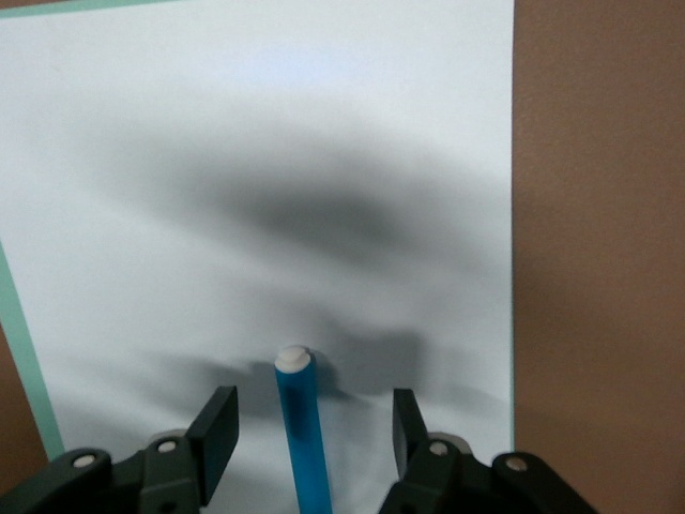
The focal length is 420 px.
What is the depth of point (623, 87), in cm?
15.5
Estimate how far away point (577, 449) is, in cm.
19.5
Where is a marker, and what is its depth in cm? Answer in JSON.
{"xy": [302, 439], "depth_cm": 17.8}
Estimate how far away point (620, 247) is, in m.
0.170
